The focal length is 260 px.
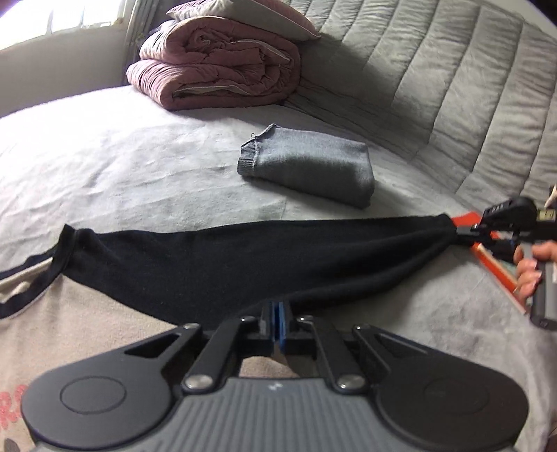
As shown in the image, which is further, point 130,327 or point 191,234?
point 191,234

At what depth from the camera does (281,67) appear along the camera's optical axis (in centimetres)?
76.4

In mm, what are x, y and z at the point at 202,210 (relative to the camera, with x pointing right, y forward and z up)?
(-81, 284, 39)

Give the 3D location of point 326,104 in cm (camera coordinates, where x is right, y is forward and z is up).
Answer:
(16.9, 75.6, 46.1)

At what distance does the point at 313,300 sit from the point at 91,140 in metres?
0.517

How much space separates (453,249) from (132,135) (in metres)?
0.618

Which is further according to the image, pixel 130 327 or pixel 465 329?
pixel 465 329

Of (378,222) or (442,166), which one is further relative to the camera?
(442,166)

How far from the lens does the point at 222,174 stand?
0.359m

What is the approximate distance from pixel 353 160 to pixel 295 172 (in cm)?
9.7

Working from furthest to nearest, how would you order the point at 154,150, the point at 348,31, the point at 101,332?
1. the point at 348,31
2. the point at 154,150
3. the point at 101,332

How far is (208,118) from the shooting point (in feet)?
1.953

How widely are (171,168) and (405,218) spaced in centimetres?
35.8

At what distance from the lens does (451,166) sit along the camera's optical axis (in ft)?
1.671

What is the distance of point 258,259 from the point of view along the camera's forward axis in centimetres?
24.1

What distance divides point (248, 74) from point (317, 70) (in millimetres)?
247

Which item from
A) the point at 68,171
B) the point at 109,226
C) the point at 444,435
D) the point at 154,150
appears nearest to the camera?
the point at 444,435

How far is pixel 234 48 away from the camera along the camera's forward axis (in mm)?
631

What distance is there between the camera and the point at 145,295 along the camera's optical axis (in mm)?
181

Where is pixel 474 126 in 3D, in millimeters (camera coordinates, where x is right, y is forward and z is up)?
(486, 443, 287)

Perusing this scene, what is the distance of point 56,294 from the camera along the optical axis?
0.506 feet

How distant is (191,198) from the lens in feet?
0.975

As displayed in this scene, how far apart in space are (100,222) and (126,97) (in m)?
0.809
